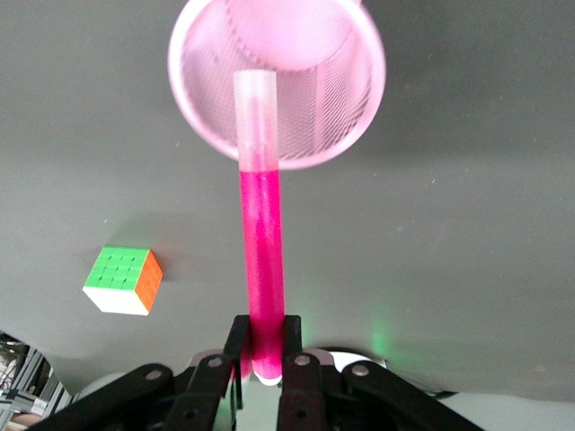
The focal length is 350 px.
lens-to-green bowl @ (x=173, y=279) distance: no green bowl in this image
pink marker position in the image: (x=260, y=224)
